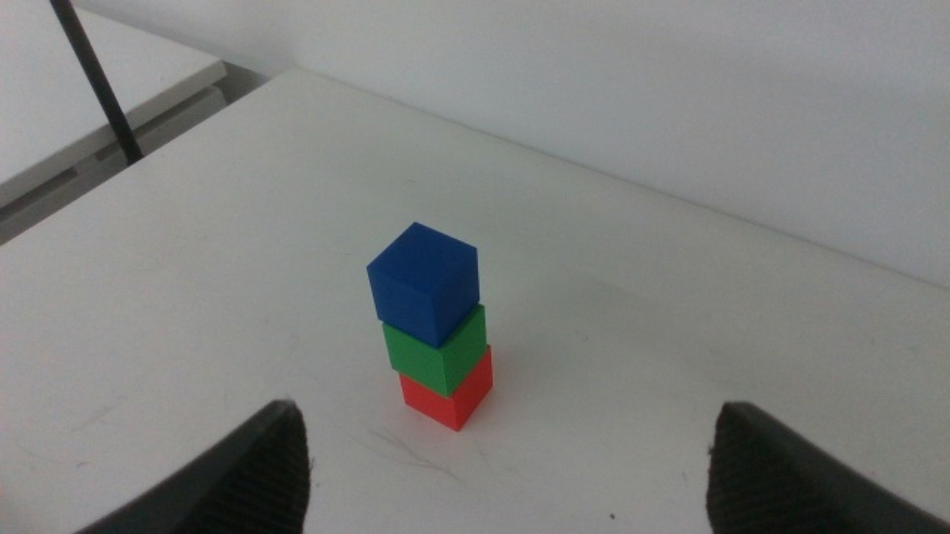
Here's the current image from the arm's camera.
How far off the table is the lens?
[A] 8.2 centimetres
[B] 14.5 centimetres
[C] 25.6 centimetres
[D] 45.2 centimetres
[D]
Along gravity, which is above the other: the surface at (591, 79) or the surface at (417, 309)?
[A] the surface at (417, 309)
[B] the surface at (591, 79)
[A]
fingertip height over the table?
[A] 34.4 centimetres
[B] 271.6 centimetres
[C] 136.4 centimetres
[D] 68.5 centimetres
[A]
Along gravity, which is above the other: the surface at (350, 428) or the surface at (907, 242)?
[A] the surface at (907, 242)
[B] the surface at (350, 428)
[A]
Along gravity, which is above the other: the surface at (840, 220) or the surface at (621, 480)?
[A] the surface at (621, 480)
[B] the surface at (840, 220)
[B]
